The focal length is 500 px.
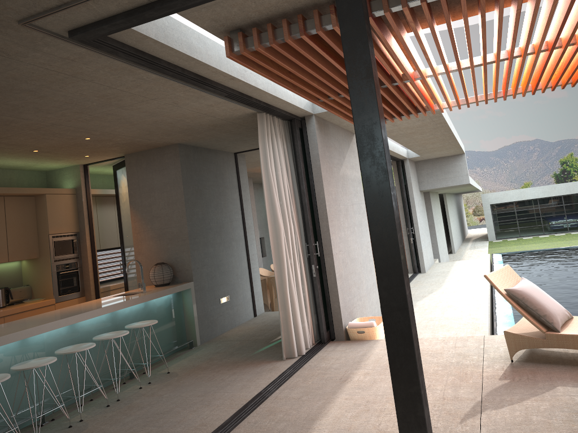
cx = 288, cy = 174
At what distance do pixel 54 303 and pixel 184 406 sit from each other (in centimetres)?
373

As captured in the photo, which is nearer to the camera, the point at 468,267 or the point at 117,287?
the point at 117,287

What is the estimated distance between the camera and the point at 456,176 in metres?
15.1

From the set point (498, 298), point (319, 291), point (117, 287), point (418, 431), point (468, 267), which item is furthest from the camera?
point (468, 267)

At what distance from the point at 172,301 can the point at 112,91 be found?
353 centimetres

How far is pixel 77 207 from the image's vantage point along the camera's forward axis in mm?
8102

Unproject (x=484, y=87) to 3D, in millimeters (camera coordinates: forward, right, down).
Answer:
(5505, 2159, -968)

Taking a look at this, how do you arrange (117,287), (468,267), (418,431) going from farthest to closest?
(468,267) > (117,287) > (418,431)

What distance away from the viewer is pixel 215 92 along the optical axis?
4856 millimetres

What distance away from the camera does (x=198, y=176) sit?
781 cm

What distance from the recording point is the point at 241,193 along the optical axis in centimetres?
906

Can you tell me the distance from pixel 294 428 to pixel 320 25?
9.87 feet

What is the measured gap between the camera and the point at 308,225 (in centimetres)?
643

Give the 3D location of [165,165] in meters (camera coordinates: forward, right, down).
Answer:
(7.50, -1.86, -0.14)

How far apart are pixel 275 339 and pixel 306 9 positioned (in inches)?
193

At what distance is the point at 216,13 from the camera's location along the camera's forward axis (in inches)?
127

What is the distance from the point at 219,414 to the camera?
4.31m

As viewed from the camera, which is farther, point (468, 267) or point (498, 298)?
point (468, 267)

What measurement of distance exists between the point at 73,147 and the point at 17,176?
1824mm

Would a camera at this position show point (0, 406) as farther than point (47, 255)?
No

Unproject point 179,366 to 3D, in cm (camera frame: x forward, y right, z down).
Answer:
(609, -134, 235)

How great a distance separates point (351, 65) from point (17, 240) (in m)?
6.68

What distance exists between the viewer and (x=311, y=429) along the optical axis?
379 centimetres
